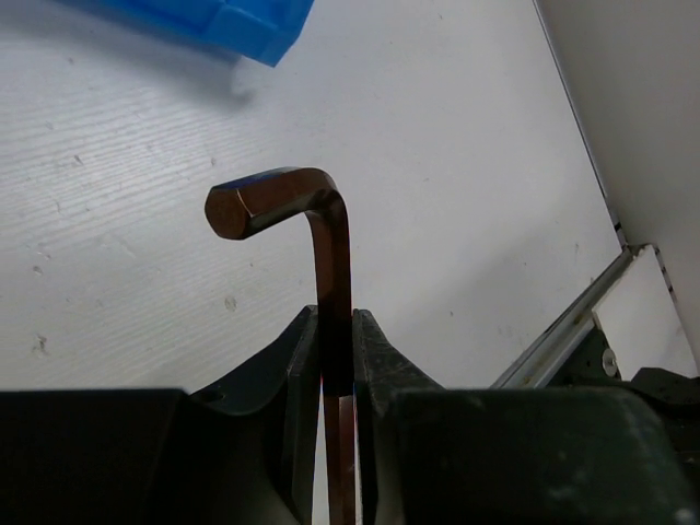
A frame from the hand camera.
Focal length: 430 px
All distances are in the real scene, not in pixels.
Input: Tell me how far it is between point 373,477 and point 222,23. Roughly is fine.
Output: 23 cm
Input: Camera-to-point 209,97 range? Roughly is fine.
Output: 25 cm
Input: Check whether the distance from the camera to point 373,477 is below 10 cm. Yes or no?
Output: yes
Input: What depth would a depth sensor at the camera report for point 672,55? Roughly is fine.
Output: 47 cm
